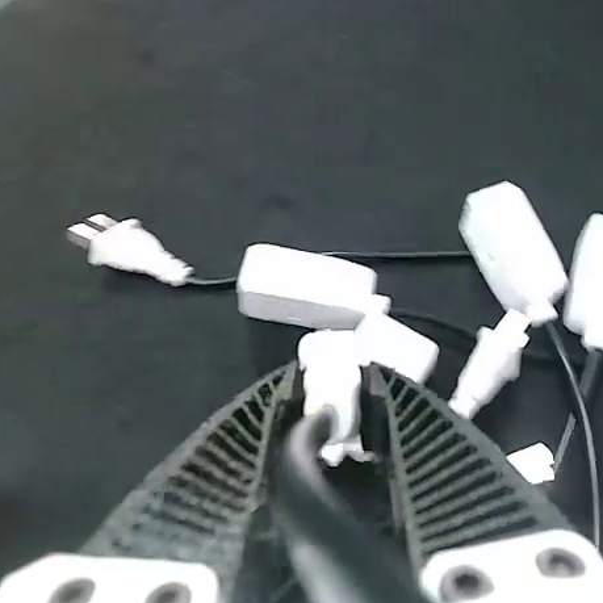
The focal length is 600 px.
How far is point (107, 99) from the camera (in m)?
0.313
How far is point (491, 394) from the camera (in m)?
0.215
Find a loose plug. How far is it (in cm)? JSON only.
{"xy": [118, 241], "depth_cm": 25.1}
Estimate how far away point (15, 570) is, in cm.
20.0
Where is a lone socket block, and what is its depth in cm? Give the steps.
Pixel: (302, 287)
Edge pixels: (238, 277), (389, 304)
Size in pixels = √((389 − 238)² + (304 − 277)²) = 153 px
Physical size ≈ 5.9 cm
Depth = focal length × physical size / size in pixels = 600 × 5.9 / 153 = 23.1 cm
